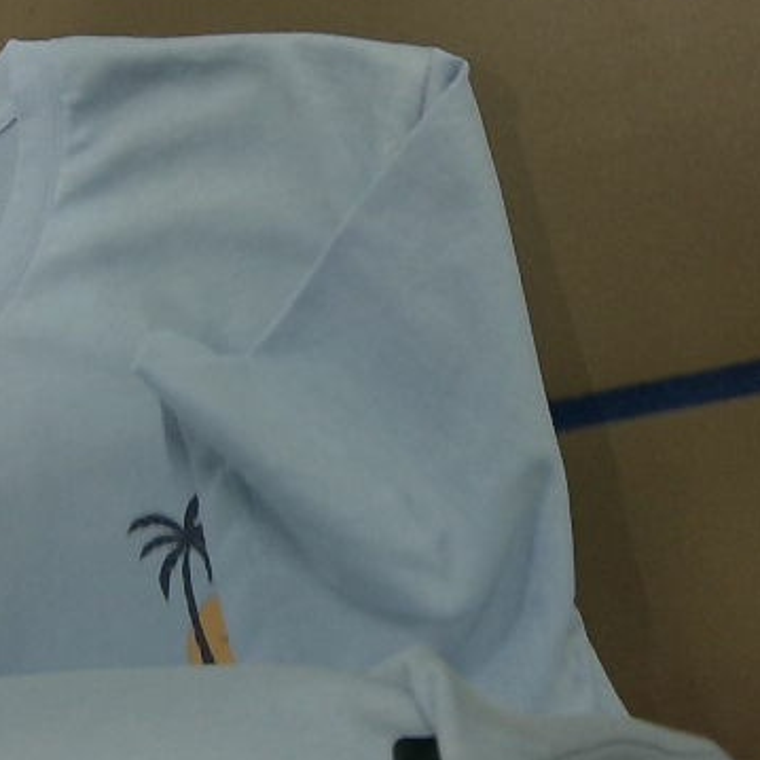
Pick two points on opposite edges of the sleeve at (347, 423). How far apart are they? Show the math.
Actual size ≈ 12.1 cm
Edges: (190, 460), (538, 379)
Size in the image = √((538 − 190)² + (460 − 379)²) = 357 px
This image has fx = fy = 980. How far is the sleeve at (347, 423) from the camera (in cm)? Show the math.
Depth = focal length × actual size / size in the image = 980 × 12.1 / 357 = 33.2 cm
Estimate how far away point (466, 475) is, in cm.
30.3
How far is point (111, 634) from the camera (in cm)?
33.4
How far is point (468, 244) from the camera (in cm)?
30.9
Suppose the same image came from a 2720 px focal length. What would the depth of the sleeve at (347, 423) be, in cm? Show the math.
Depth = focal length × actual size / size in the image = 2720 × 12.1 / 357 = 92.2 cm
